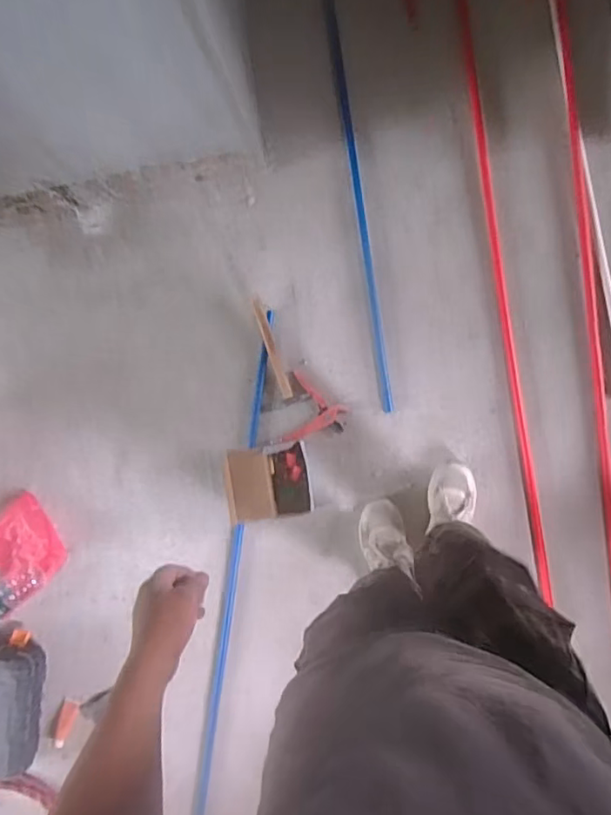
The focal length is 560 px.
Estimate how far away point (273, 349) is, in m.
1.465
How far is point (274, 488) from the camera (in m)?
1.384
